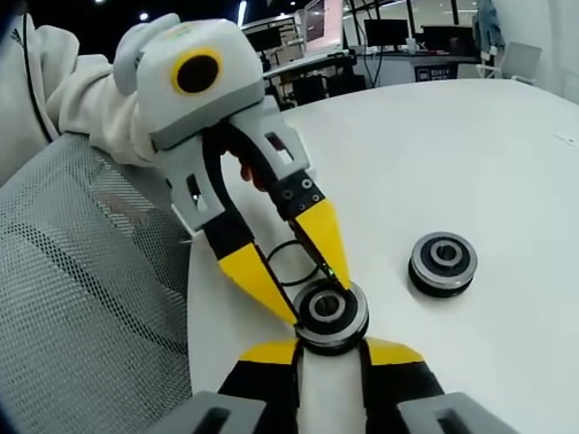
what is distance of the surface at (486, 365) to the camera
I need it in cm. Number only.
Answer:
7.5
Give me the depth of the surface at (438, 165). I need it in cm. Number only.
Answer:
21.9
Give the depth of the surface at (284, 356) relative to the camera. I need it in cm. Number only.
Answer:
8.8
